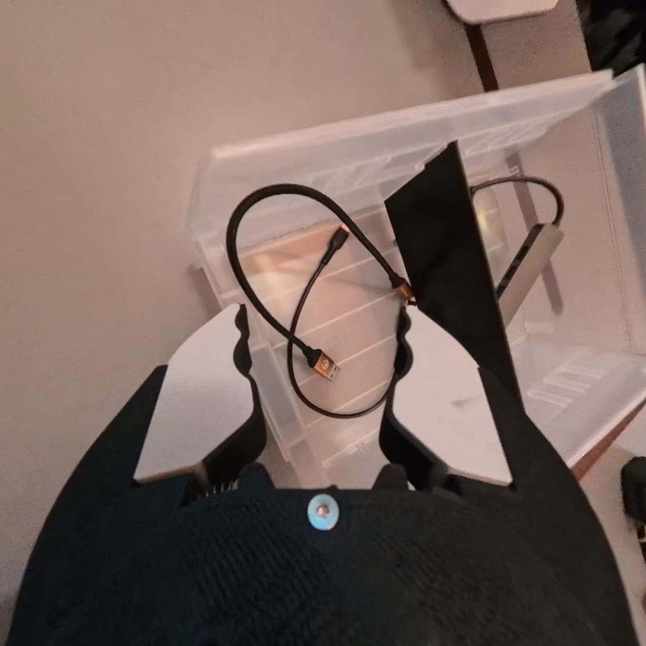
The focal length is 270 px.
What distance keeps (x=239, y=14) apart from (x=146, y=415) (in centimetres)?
25.9

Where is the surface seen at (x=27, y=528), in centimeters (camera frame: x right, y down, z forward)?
(-17.1, 11.9, 15.6)

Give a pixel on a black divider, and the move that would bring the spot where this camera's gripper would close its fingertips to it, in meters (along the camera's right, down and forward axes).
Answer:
(451, 262), offset (0.088, -0.034, 0.042)

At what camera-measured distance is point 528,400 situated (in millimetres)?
216

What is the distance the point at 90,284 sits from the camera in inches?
6.38

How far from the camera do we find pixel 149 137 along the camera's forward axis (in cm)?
16.9

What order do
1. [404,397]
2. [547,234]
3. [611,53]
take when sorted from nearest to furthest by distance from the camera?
[404,397]
[547,234]
[611,53]

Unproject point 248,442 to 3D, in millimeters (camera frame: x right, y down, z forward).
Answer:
(-19, 31, 71)

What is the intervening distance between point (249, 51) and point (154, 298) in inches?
7.16

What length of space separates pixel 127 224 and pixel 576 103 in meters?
0.30

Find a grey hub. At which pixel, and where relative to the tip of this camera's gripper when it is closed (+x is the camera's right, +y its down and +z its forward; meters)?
(528, 258), offset (0.178, -0.048, 0.090)

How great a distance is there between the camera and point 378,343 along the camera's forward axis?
0.23m

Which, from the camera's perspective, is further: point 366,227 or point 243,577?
point 366,227

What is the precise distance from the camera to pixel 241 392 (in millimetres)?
79

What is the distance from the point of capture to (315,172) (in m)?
0.12

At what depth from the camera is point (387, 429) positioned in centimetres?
7.4

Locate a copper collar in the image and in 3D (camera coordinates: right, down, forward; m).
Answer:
(325,367), at (0.002, 0.033, 0.205)

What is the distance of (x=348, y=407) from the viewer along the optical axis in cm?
22.3

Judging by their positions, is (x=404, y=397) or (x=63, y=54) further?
(x=63, y=54)

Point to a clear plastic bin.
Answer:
(349,146)

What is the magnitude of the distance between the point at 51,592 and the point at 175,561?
0.02m

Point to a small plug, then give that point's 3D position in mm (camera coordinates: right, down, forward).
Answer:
(341, 234), at (14, -68, 207)
